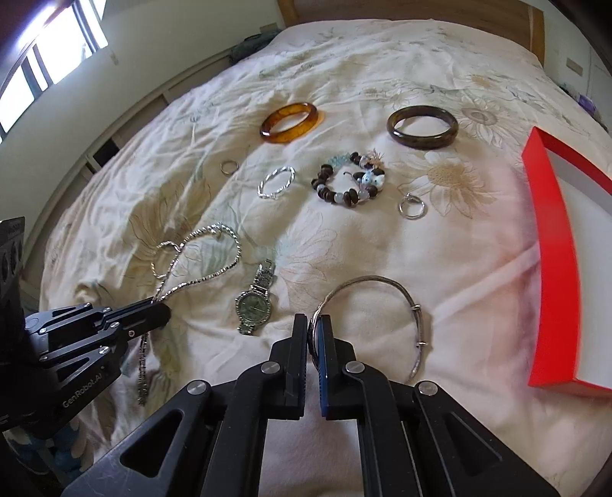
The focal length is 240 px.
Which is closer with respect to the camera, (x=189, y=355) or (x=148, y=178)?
(x=189, y=355)

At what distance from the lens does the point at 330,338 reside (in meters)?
0.097

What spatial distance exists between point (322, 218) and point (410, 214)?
0.065 m

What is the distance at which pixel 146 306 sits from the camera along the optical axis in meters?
0.141

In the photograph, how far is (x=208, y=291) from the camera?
16.4 cm

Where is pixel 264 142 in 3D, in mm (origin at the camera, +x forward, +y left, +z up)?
(255, 57, 142)

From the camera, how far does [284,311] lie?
0.143 metres

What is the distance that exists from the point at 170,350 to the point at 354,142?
9.62 inches

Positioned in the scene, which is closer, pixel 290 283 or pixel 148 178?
pixel 290 283

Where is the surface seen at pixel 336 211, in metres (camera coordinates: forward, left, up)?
(0.169, -0.018, 0.036)

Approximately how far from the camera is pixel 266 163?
0.753 ft

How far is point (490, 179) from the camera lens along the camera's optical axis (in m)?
0.152

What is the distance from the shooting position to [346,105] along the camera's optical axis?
0.833ft

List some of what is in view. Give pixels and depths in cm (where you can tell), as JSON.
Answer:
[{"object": "red box", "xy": [559, 268]}, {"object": "beaded bracelet", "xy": [348, 184]}, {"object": "amber bangle", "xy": [289, 122]}, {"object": "silver watch", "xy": [254, 304], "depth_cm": 15.2}, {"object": "large thin silver bangle", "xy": [415, 306]}, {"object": "dark bangle", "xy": [421, 126]}]

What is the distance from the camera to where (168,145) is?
0.989 feet

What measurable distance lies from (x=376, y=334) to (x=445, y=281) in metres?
0.053

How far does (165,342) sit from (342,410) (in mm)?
145

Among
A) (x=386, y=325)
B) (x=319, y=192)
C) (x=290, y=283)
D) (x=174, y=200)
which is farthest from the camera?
(x=174, y=200)
